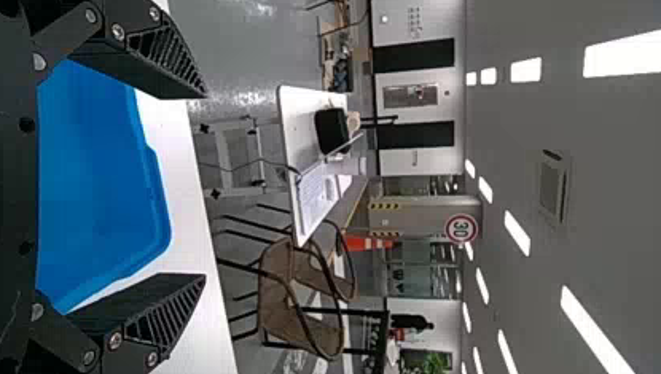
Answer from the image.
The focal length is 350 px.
Of the orange traffic cone at x=368, y=242 and the point at x=472, y=312, the one with the larger depth is the point at x=472, y=312.
Between the point at x=601, y=191 and the point at x=523, y=94, the lens is nearest to the point at x=601, y=191.
Straight-line distance, the point at x=585, y=252 to the orange traffic cone at x=368, y=242: 2.61 metres.
In this image, the depth of the point at x=585, y=252 is roughly 3.36 metres.
From the camera's viewpoint, the farther of the point at x=352, y=342 and the point at x=564, y=93 is the point at x=352, y=342.
